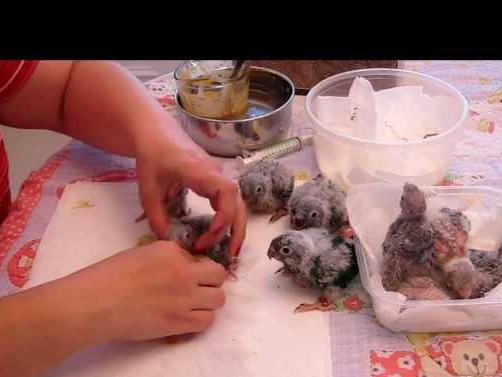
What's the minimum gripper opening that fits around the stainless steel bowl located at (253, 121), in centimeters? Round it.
12
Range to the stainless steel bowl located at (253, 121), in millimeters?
1024
